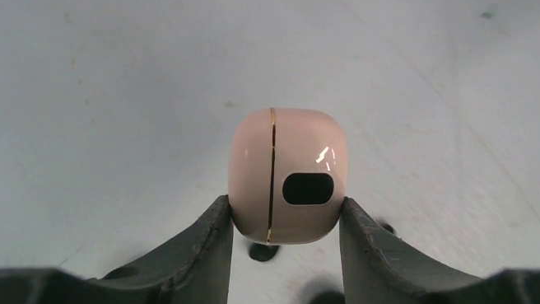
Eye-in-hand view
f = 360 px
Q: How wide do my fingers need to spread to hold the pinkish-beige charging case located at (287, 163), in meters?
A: 0.043
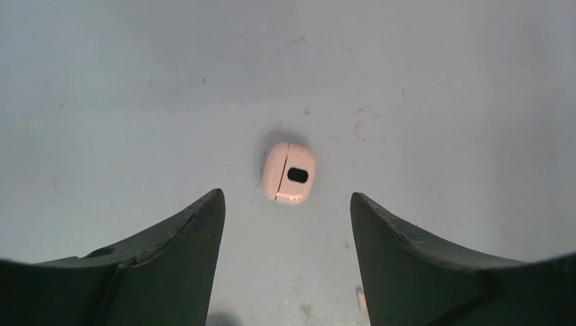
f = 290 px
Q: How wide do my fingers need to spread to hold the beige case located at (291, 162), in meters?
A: 0.044
